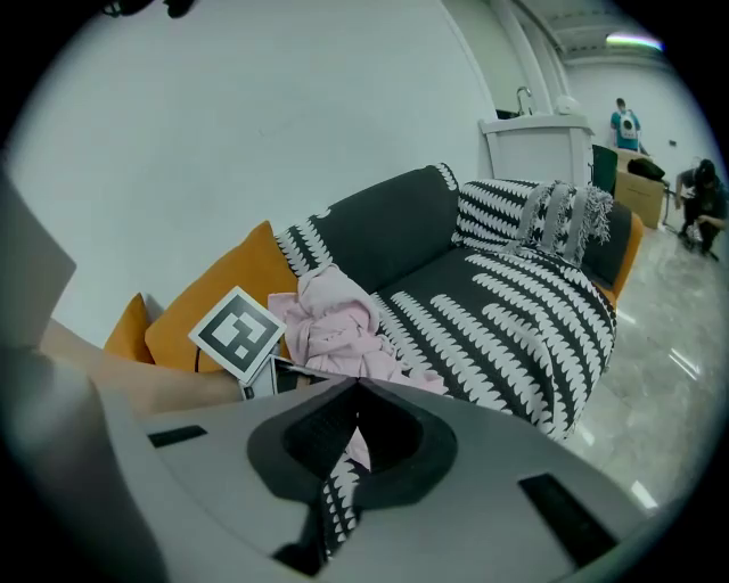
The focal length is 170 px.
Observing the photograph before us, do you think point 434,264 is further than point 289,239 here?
Yes

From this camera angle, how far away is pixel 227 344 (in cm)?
11.3

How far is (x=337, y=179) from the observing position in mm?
454

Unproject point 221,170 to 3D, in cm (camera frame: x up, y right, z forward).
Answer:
(33.1, -38.8, 32.8)

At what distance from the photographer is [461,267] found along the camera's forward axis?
440mm

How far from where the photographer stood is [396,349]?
32.6cm

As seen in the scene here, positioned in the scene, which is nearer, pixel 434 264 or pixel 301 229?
pixel 301 229

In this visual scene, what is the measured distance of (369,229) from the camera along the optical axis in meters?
0.467

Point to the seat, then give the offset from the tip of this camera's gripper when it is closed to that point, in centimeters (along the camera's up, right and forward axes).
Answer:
(513, 306), offset (2.4, 29.5, 16.6)

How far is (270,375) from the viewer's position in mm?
125

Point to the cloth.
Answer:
(329, 326)

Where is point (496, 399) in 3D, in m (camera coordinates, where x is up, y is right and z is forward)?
(-0.153, 0.187, 0.186)

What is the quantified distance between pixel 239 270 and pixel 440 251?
0.576 meters

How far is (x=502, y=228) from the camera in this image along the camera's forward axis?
0.418 meters

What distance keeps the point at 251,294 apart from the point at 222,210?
11.76 inches

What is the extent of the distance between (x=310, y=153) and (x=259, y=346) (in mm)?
518

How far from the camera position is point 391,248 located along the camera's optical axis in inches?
19.49

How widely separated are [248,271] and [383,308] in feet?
1.076

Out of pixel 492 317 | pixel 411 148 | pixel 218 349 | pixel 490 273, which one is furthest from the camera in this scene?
pixel 411 148

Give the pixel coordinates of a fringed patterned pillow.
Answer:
(563,222)
